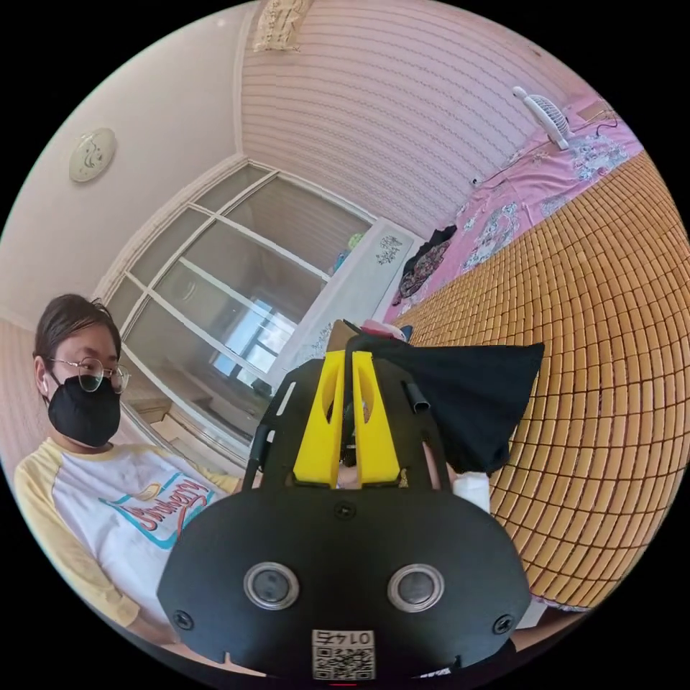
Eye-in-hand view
Judging by eye, the spot at (446, 248) is 3.7 ft from the camera.
In this photo, of the spot at (336, 256) and the spot at (251, 313), the more distant one is the spot at (336, 256).
As for the spot at (453, 213) and the spot at (287, 181), the farther away is the spot at (287, 181).
The actual distance between the spot at (453, 213) and the spot at (287, 181) is close to 6.3 ft.
The image puts the spot at (373, 248) at a depth of 5.7 ft.
distance from the spot at (336, 256) to the spot at (373, 248) is roughly 1.3 ft
Along the camera's viewing axis, the spot at (189, 346) is 4.7 ft out.
